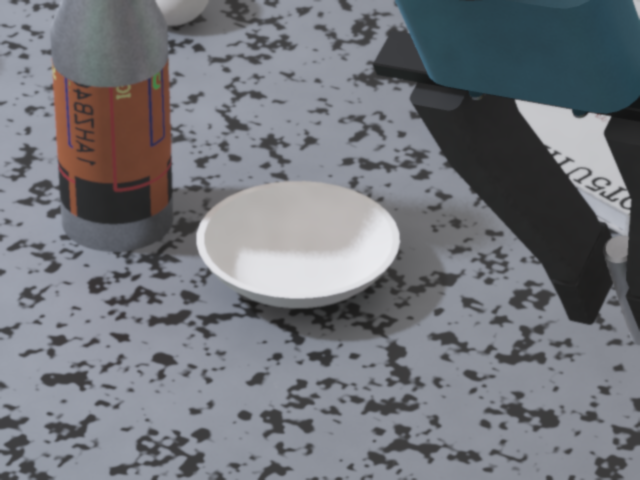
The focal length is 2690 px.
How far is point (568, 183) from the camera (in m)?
0.85
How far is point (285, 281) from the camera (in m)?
1.17
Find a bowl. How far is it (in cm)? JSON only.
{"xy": [298, 243], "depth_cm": 118.9}
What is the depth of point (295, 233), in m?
1.19
